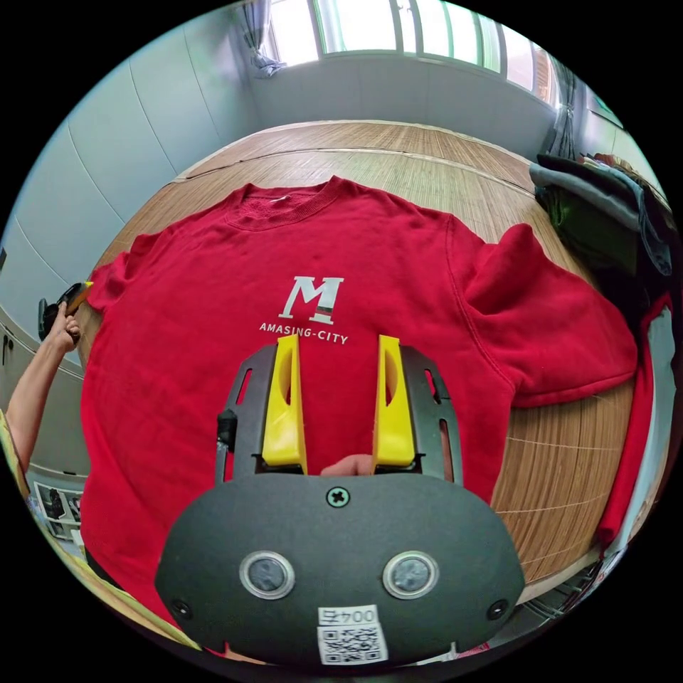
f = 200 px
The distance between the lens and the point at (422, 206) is 0.236 meters.
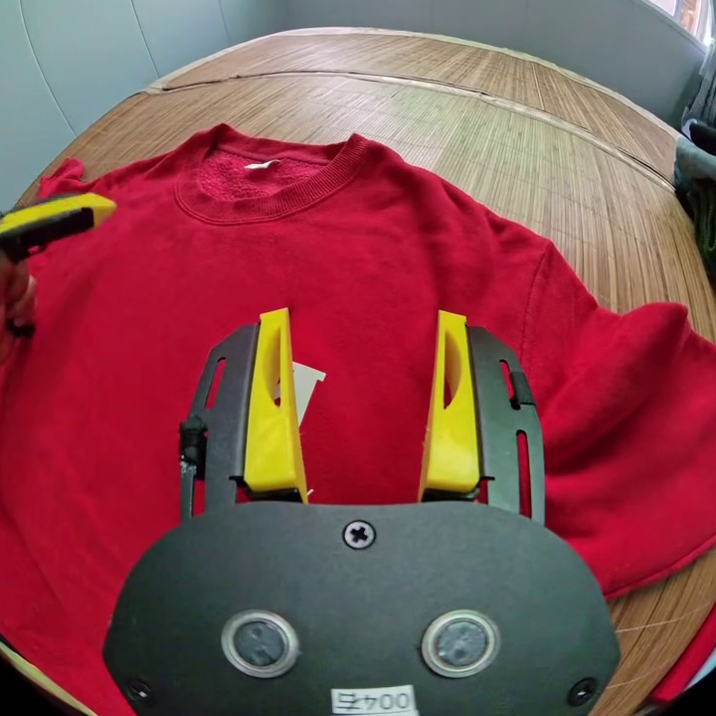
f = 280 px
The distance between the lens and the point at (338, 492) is 0.123 meters.
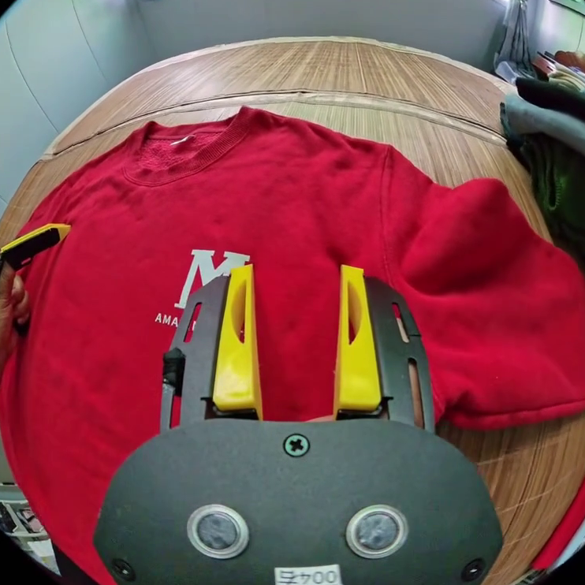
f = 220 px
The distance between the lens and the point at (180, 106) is 0.295 meters.
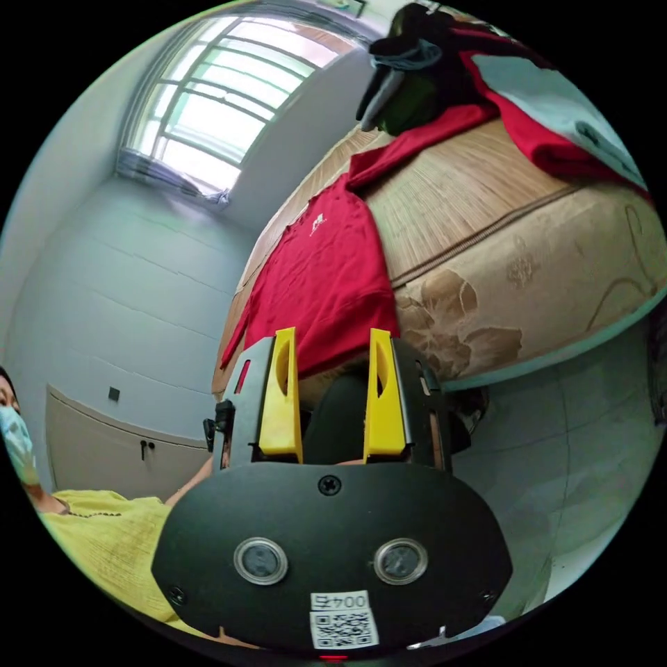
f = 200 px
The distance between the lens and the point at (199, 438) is 1.246 meters.
